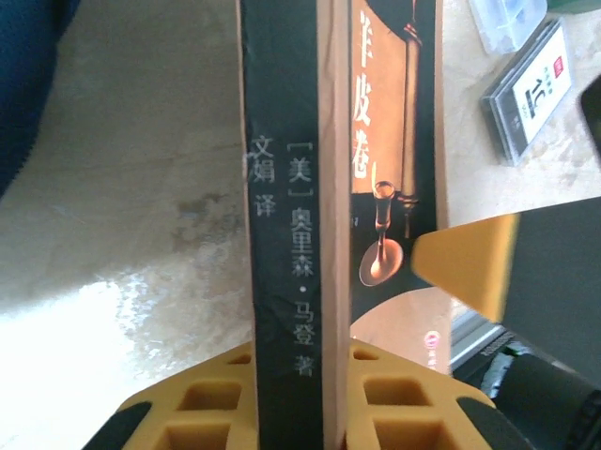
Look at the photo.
[INFO] less depth (the surface at <454, 413> vs the small card case seen at <526, 94>): The surface at <454, 413>
[INFO] the surface at <459, 257> depth: 12.6 cm
[INFO] point-to-point distance the small card case seen at <526, 94>–the surface at <459, 257>: 16.8 cm
